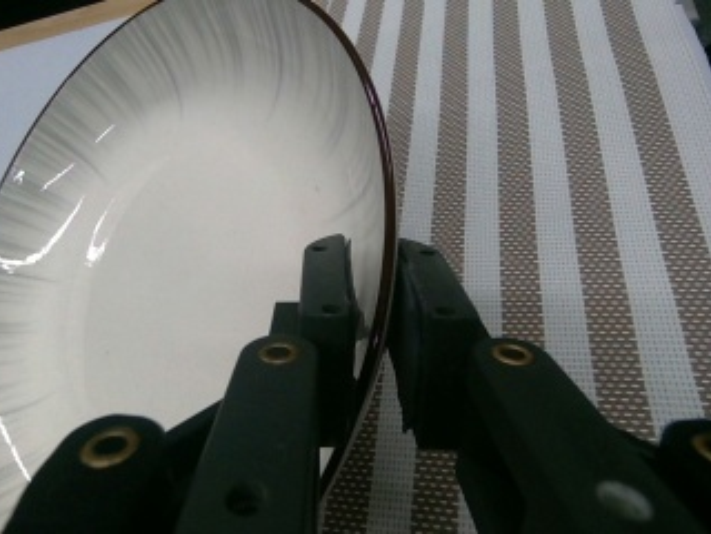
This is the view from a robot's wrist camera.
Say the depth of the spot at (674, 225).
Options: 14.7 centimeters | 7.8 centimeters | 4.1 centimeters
14.7 centimeters
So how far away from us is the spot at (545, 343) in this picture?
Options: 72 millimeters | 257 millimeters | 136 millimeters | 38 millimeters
136 millimeters
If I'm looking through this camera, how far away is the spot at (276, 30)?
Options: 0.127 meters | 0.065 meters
0.127 meters
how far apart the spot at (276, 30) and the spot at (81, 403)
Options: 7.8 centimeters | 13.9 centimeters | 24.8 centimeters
13.9 centimeters
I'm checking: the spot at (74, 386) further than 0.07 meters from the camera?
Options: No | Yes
Yes
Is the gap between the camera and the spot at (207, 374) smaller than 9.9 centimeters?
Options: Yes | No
No
